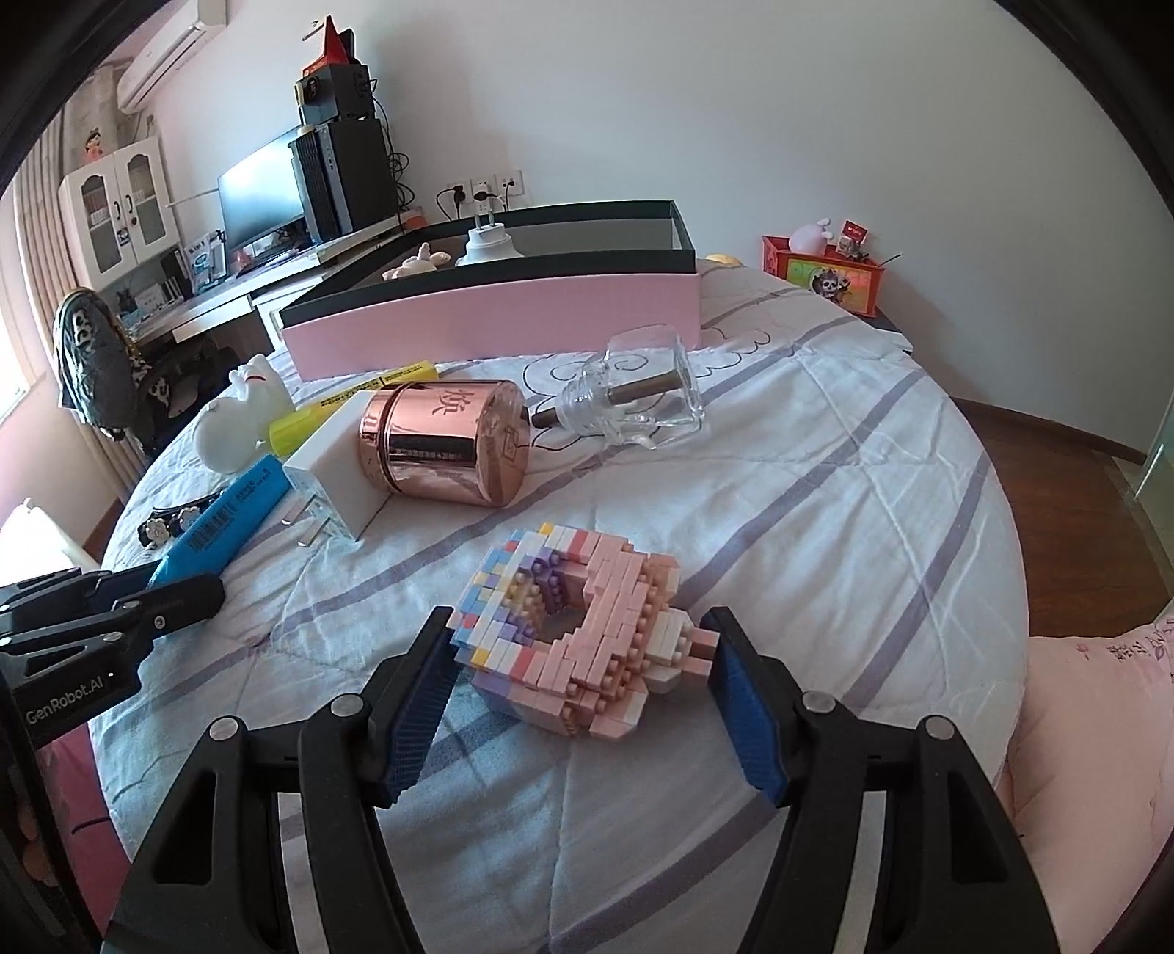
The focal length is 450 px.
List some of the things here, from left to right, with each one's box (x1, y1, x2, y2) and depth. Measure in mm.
white animal figurine: [194, 355, 295, 475]; 193 mm
yellow marker: [269, 362, 439, 459]; 204 mm
pink and black box: [280, 201, 701, 380]; 218 mm
white power adapter: [284, 391, 390, 540]; 142 mm
black computer tower: [290, 129, 343, 244]; 972 mm
black computer tower: [316, 119, 398, 235]; 950 mm
copper metallic jar: [360, 381, 530, 507]; 140 mm
white animal figurine: [383, 242, 451, 280]; 295 mm
white power adapter: [456, 181, 523, 266]; 314 mm
red box: [763, 236, 884, 318]; 973 mm
white animal figurine: [788, 218, 834, 256]; 964 mm

